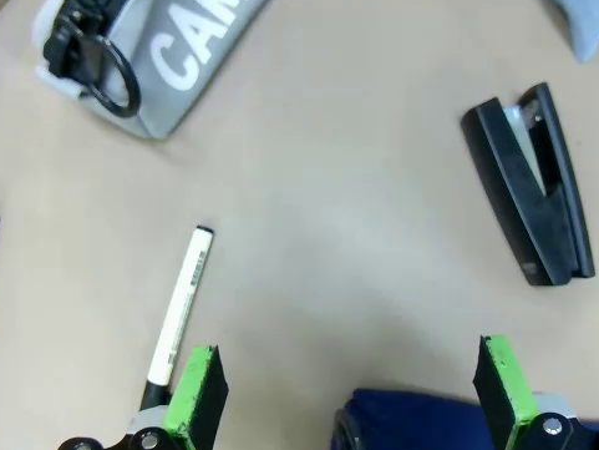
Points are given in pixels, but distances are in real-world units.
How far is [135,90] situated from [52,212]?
0.12m

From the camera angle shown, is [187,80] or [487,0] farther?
[487,0]

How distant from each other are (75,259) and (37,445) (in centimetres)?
11.9

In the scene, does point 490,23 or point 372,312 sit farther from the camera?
point 490,23

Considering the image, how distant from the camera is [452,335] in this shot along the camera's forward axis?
0.24 m

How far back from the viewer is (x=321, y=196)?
249 millimetres

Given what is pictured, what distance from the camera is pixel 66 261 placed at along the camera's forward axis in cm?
23.7

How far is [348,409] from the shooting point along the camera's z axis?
229mm

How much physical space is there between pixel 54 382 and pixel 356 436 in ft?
0.57

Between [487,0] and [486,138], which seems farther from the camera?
[487,0]

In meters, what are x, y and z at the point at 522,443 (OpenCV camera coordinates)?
(0.046, 0.045, 0.079)

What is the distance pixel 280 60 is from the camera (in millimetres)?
258

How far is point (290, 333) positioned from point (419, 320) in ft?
0.24

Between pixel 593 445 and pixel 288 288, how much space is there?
180 millimetres

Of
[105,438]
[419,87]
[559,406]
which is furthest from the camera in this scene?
[419,87]

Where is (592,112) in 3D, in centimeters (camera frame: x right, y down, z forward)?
(20.6, -8.1, 26.8)

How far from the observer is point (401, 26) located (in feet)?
0.87

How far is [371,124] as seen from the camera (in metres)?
0.26

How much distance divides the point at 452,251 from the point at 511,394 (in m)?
0.16

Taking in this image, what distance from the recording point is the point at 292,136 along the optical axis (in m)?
0.25

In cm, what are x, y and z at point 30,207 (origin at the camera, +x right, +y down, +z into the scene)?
(-16.1, -1.1, 23.9)

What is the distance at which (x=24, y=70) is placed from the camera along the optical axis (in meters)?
0.25

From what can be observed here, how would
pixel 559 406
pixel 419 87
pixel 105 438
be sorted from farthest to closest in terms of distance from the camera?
pixel 419 87 > pixel 105 438 > pixel 559 406
